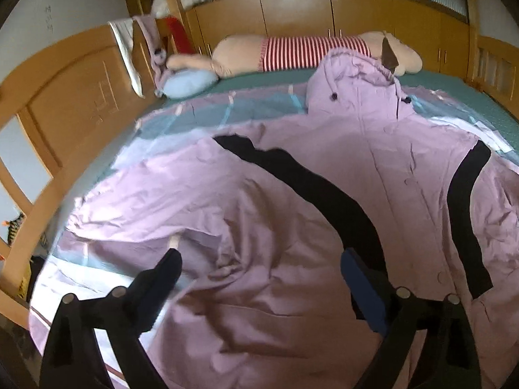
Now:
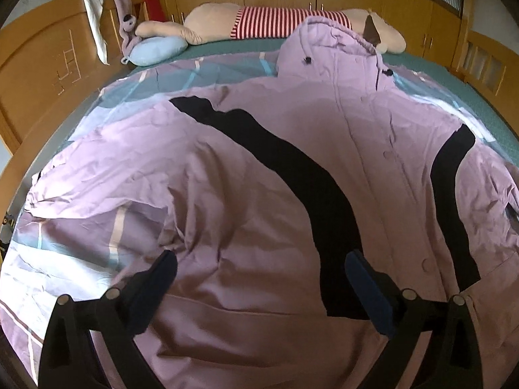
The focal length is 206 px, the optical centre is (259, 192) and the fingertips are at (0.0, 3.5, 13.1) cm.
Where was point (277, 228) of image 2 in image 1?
[315, 251]
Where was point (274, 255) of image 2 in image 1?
[314, 272]
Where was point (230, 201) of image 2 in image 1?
[277, 229]
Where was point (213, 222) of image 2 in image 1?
[265, 247]
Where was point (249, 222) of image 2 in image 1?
[293, 247]
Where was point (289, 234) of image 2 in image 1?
[326, 255]
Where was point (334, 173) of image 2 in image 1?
[362, 202]
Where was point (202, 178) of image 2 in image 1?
[252, 210]
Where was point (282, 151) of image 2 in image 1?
[316, 185]
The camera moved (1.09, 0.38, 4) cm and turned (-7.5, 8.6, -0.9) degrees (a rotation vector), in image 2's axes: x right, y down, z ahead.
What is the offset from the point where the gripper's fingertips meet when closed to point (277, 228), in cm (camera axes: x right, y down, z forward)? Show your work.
Match in image 1: (315, 251)
Lens distortion: small
Corrected for the turn = (315, 251) rotated by (7.5, -8.6, 0.9) degrees = (281, 222)
Shift in y = 222 - 228 = -6 px, too small to triangulate
Depth by eye ≈ 16.7 cm
Right of the camera = (x - centre x) · depth / focal length = (277 - 259) · 16.7 / 206 = 1.5 cm
Down from the camera = (y - centre y) · depth / focal length = (228 - 192) · 16.7 / 206 = 2.9 cm
From the fingertips = (right, down, depth) - fingertips = (1.5, 2.9, 16.7) - (0.0, 3.5, 13.1) = (1.5, -0.6, 3.6) cm
Is that point where the fingertips would close? no
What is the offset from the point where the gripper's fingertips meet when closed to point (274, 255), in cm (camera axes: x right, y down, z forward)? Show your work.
Match in image 1: (314, 272)
Lens distortion: too large to triangulate
Depth by eye ≈ 14.8 cm
Right of the camera ≈ 1.1 cm
Down from the camera ≈ 4.7 cm
From the fingertips = (right, down, depth) - fingertips = (1.1, 4.7, 14.8) - (0.0, 3.5, 13.1) = (1.1, 1.2, 1.7) cm
Is that point where the fingertips would close? maybe
